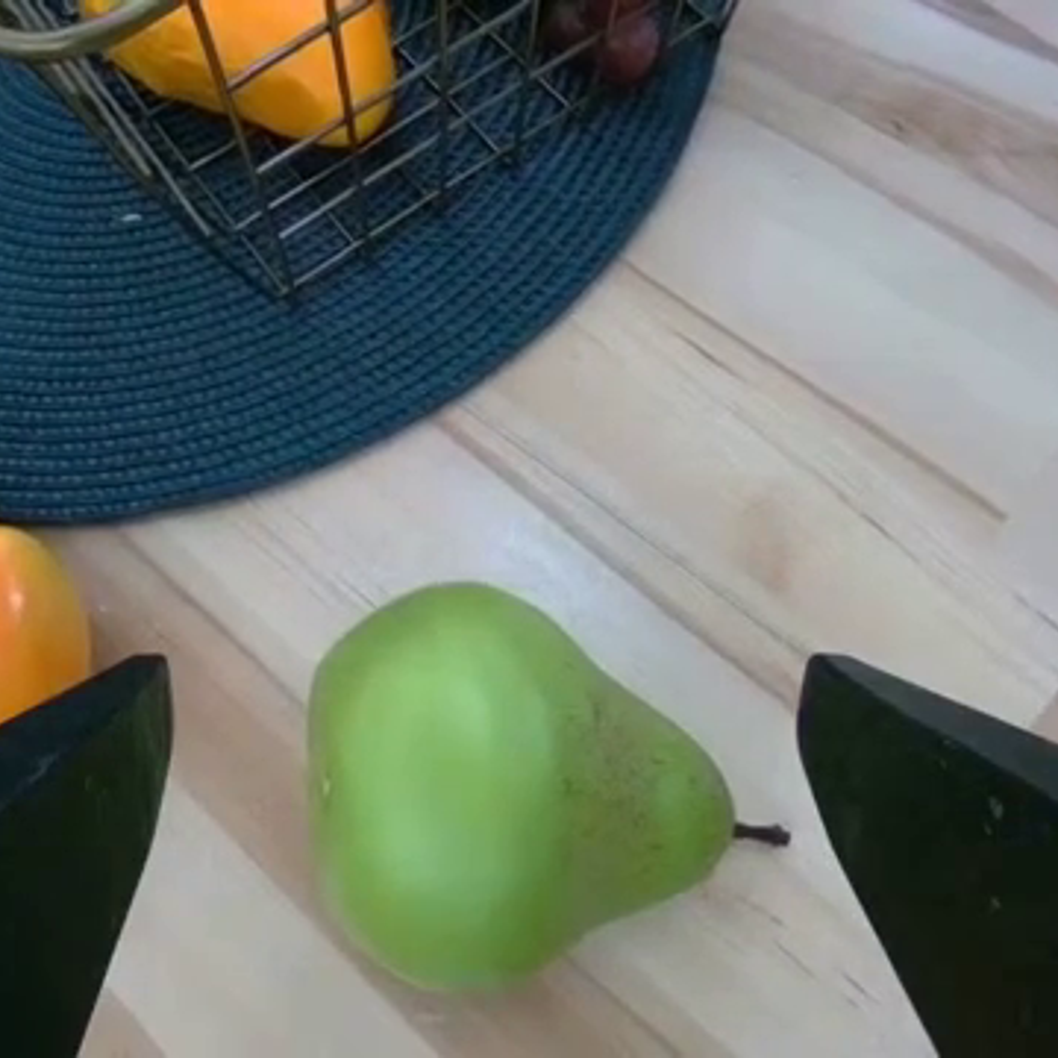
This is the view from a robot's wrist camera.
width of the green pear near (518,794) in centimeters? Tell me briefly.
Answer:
I'd estimate 6.6 cm.
